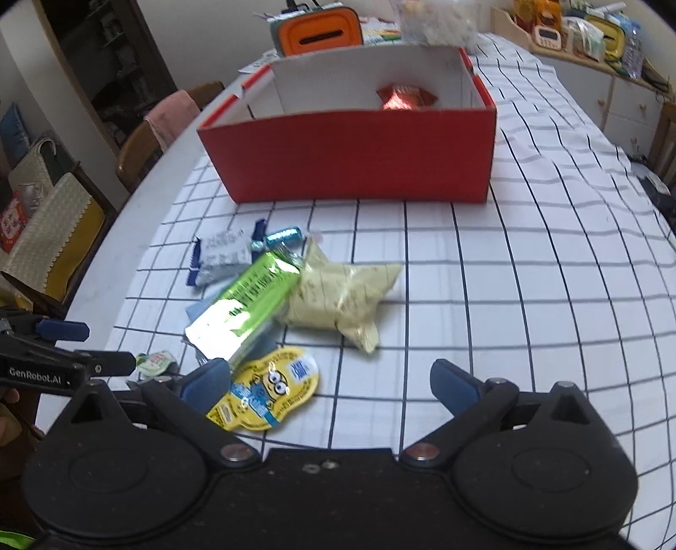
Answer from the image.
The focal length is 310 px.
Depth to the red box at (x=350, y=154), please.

Roughly 0.26 m.

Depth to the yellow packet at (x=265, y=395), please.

Roughly 0.21 m.

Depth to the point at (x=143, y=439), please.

Roughly 0.05 m.

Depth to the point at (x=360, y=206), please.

Roughly 0.31 m.

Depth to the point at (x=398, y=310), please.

Roughly 0.24 m.

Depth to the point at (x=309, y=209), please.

Roughly 0.32 m.

